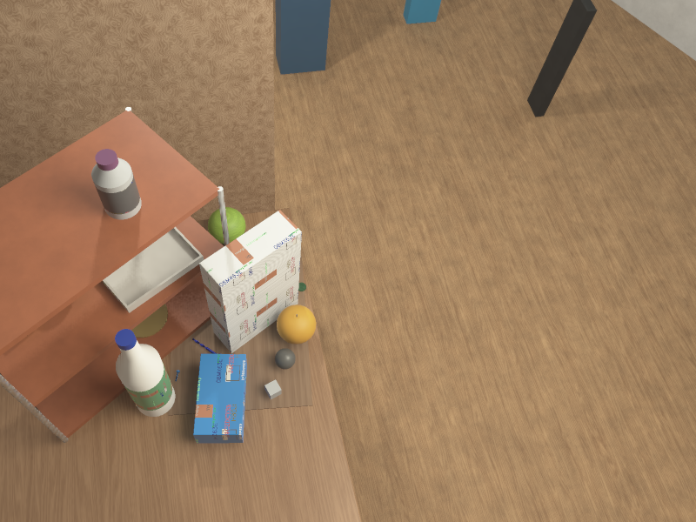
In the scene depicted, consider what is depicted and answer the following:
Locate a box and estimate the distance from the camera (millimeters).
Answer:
(252, 279), 1165 millimeters

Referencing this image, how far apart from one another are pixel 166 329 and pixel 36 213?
0.416 meters

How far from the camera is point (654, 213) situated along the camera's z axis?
2.484 m

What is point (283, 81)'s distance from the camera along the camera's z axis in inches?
104.38

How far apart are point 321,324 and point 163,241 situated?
37.93 inches

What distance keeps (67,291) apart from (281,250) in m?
0.366

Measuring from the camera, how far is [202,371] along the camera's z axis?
4.149ft

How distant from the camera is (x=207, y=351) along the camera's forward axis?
4.425ft

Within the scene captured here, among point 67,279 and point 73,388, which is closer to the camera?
point 67,279

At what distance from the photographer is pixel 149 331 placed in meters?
1.342

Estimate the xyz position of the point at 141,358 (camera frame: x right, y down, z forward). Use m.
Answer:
(-0.345, 0.162, 1.086)

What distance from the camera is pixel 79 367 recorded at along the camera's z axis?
109.7 centimetres

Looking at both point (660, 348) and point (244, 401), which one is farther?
point (660, 348)

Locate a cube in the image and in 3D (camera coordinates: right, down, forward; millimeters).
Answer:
(273,389), at (-148, 256, 1296)

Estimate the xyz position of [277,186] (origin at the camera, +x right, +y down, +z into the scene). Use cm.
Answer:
(-25.7, -27.3, 238.4)

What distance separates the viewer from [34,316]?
92.9 centimetres

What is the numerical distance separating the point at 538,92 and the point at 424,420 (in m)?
1.433

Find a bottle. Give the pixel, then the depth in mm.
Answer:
(143, 375), 1105 mm

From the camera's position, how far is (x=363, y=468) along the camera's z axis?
1904mm

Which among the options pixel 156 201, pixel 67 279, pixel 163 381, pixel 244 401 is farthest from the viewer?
pixel 244 401
